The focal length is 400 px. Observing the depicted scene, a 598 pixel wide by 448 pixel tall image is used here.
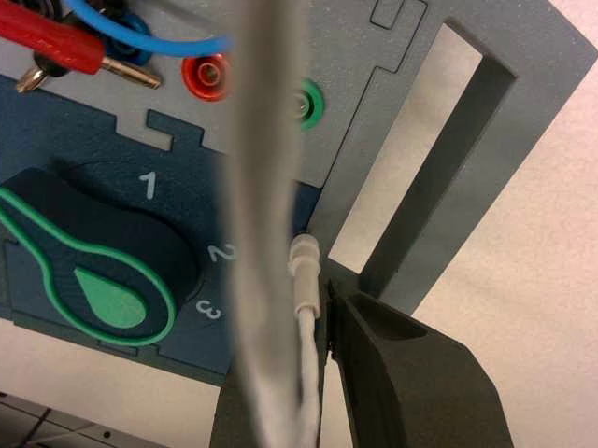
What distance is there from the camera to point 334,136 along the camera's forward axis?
10.9 cm

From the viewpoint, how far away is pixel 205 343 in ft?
0.53

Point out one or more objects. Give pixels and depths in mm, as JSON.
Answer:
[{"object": "green-rimmed knob", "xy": [105, 271], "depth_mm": 119}]

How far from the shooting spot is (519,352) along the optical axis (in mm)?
256

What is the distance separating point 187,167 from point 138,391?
291 millimetres

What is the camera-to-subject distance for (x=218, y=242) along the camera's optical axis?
0.13 m

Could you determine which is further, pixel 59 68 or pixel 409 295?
pixel 409 295

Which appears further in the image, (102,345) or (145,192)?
(102,345)

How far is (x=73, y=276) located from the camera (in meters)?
0.12

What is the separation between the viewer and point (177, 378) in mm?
321

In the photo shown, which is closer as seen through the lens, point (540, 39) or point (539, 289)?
point (540, 39)

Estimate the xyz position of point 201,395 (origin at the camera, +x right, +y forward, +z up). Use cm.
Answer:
(-8.1, 32.9, -14.3)

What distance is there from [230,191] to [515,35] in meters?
0.09

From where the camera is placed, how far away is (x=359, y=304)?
11.1 cm

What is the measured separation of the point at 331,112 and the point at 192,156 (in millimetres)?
43

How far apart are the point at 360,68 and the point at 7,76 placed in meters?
0.10

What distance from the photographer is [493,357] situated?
26.1 cm

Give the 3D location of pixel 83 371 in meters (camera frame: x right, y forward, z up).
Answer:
(-0.181, 0.332, -0.124)
